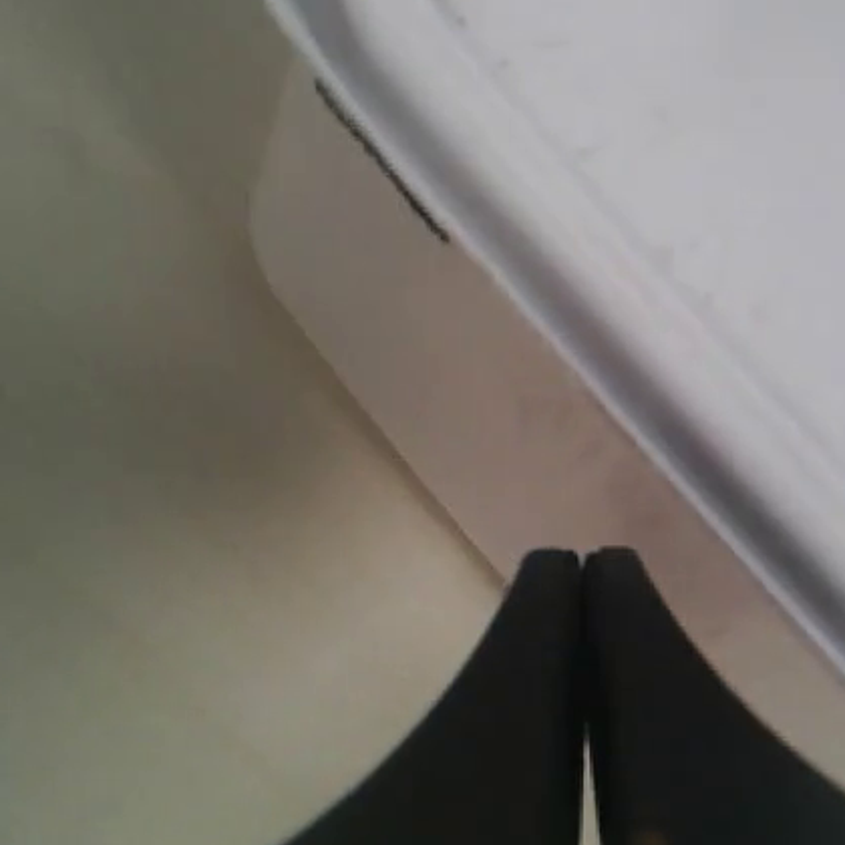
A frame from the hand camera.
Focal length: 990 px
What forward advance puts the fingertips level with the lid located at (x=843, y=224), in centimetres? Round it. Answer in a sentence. The forward offset of the lid located at (x=843, y=224) from the gripper's fingertips along the gripper's axis is 4 centimetres.
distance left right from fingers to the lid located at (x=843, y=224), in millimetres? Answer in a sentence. The off-center distance of the lid located at (x=843, y=224) from the gripper centerline is 39 millimetres right.
